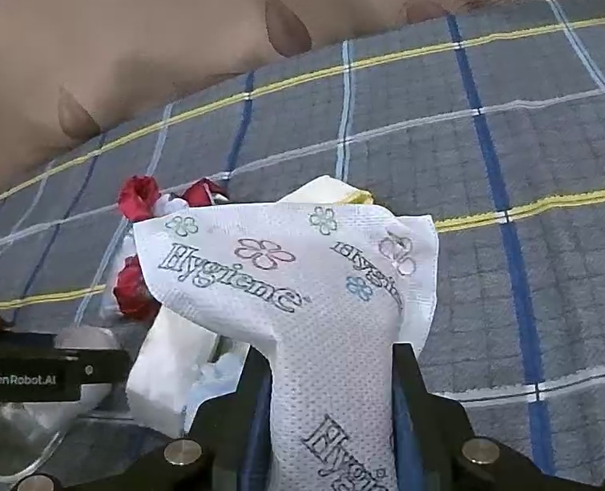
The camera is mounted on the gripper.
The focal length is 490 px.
The point at (301, 130) appears at a camera distance of 41.0 cm.
The point at (441, 435) appears at a camera distance of 8.1 cm.
The point at (557, 178) appears at a camera distance of 26.7 cm.
